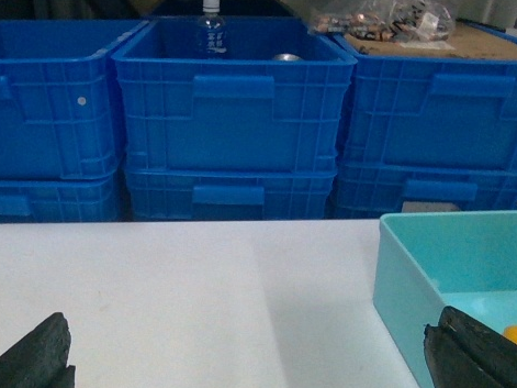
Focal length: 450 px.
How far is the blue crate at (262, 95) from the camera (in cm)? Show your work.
True span ≈ 28.6 cm
Edge pixels: (123, 95), (344, 95)
Apparent span = 344 − 123 = 221 px
Depth = focal length × true span ÷ apparent span = 450 × 28.6 ÷ 221 = 58.2 cm
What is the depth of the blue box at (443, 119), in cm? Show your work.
True span ≈ 15.4 cm
Edge pixels: (441, 166), (447, 59)
Apparent span = √((447 − 441)² + (166 − 59)²) = 107 px
Depth = focal length × true span ÷ apparent span = 450 × 15.4 ÷ 107 = 64.8 cm
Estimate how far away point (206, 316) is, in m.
0.453
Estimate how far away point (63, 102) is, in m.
0.538
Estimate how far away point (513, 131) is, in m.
0.621
